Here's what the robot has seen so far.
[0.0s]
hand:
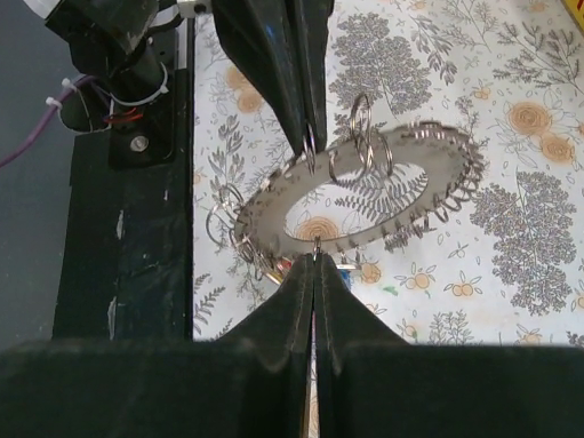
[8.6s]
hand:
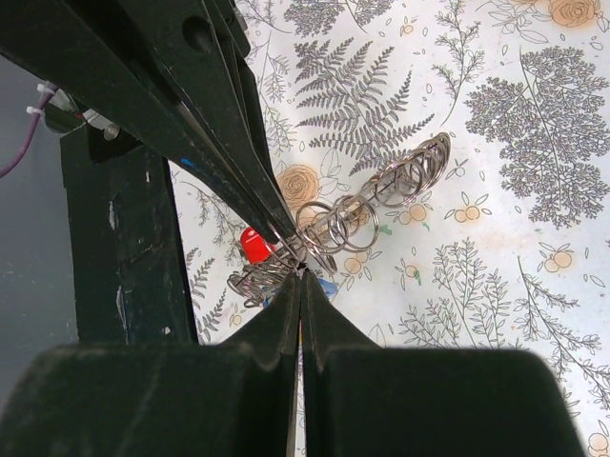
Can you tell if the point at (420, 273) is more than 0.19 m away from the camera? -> Yes
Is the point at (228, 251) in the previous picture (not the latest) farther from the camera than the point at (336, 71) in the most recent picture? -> Yes
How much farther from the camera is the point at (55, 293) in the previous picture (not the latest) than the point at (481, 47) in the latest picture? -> 0.140 m
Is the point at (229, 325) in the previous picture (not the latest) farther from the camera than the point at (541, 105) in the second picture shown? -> Yes
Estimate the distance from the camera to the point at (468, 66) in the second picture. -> About 0.282 m
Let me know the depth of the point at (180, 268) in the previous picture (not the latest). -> About 0.414 m
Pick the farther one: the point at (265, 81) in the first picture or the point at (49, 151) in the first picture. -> The point at (49, 151) in the first picture
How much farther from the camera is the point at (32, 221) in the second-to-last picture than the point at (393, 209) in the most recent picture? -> 0.186 m
